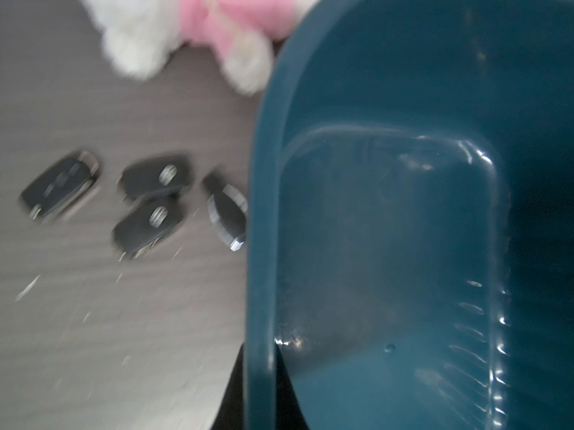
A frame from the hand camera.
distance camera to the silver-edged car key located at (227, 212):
0.240 metres
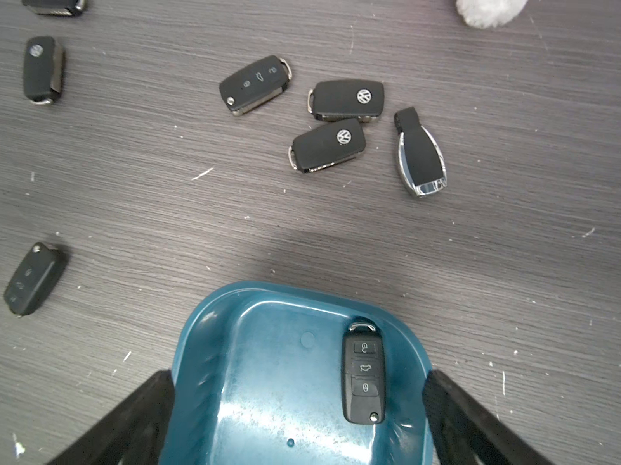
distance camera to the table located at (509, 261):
0.221 metres
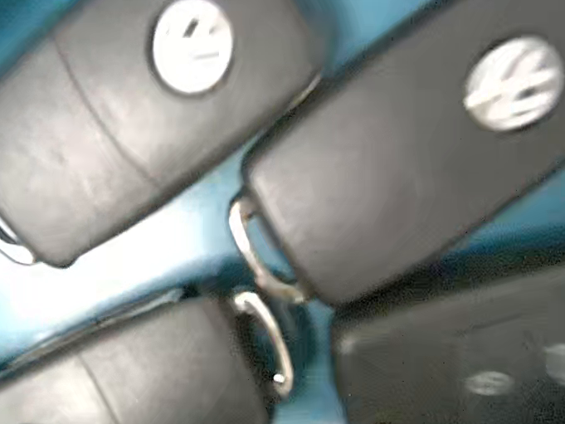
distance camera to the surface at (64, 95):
0.082 metres
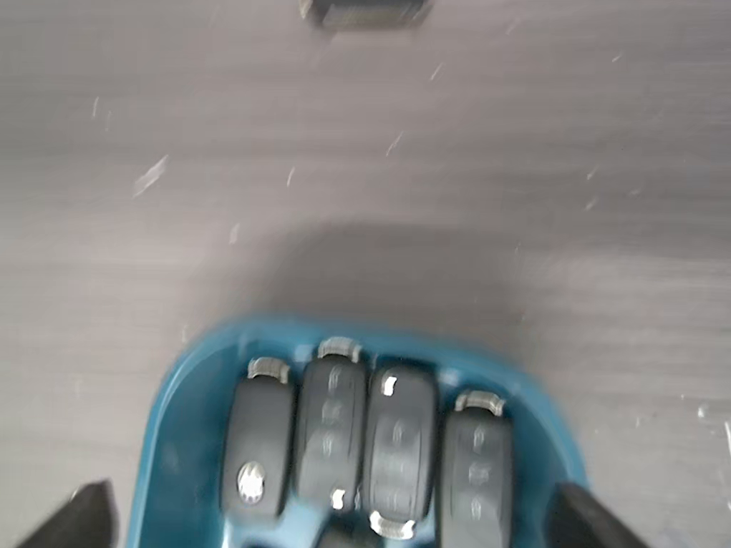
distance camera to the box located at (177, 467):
0.202 metres
